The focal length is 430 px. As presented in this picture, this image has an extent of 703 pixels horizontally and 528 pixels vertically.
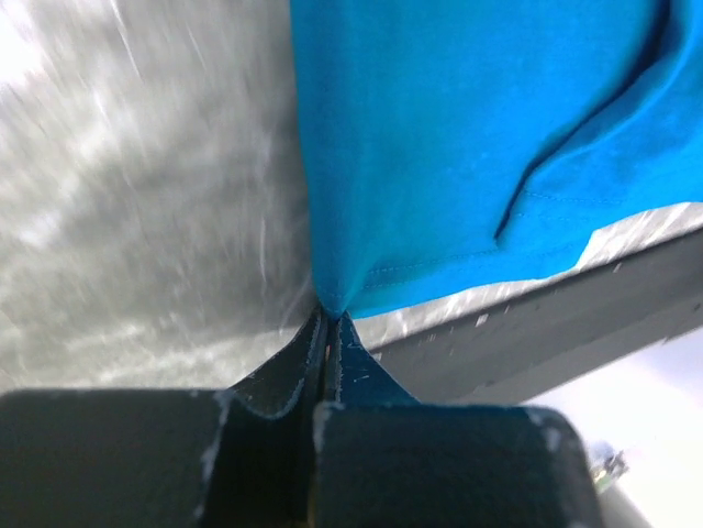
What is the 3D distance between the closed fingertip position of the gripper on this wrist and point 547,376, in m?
0.189

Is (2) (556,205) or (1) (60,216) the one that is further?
(2) (556,205)

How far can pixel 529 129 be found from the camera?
0.123m

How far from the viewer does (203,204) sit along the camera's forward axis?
0.105 metres

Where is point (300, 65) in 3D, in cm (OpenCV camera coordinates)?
(-1.0, -4.2, 9.0)

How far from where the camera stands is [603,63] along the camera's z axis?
0.381 feet

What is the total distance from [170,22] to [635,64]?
0.400 ft

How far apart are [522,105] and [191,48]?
8.5 cm

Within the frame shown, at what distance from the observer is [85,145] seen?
0.281 feet

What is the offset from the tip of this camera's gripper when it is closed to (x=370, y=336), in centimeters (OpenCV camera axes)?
(1.4, 1.0, 2.3)

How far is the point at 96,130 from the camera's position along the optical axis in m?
0.084

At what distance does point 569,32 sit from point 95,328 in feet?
0.481

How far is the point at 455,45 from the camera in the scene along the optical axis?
9.9cm

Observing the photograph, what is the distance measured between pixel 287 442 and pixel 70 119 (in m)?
0.074

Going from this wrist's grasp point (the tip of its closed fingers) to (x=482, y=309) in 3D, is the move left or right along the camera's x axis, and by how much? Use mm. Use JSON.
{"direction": "right", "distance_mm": 65}

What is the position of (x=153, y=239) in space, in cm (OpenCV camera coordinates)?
(-4.9, -0.7, 10.6)

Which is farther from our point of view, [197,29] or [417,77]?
[417,77]

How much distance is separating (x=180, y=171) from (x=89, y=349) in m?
0.063

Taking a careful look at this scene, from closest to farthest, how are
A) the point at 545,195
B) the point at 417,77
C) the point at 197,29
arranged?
the point at 197,29 < the point at 417,77 < the point at 545,195

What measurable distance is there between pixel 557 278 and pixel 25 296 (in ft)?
0.656

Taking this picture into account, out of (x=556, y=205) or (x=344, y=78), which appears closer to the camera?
(x=344, y=78)

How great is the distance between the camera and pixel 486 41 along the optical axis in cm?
10.0

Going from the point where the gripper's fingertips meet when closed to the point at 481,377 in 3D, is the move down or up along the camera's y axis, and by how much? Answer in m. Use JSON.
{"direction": "down", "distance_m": 0.043}

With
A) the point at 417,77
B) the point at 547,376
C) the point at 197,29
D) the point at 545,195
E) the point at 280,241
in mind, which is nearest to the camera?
the point at 197,29

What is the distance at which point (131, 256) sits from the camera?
4.20 inches

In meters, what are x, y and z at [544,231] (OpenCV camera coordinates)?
(0.069, -0.013, 0.152)

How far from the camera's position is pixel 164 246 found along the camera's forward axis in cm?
10.8
